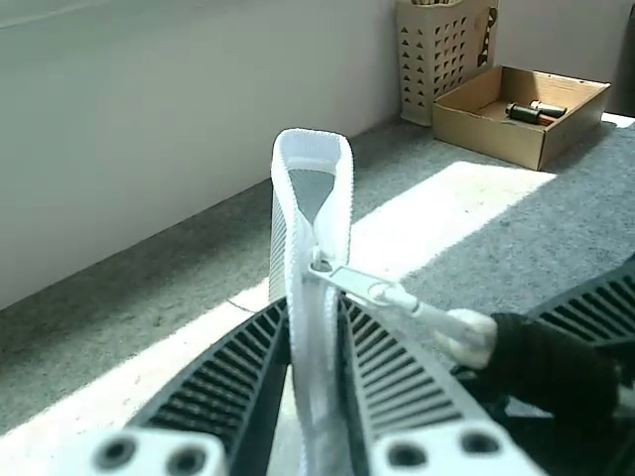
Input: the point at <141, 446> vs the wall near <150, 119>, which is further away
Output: The wall near <150, 119>
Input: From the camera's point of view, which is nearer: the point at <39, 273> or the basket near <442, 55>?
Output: The point at <39, 273>
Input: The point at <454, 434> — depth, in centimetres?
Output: 7.5 centimetres
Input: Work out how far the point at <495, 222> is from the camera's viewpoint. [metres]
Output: 0.444 metres
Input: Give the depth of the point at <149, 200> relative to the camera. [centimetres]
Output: 49.7 centimetres
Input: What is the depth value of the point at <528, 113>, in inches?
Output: 22.7 inches
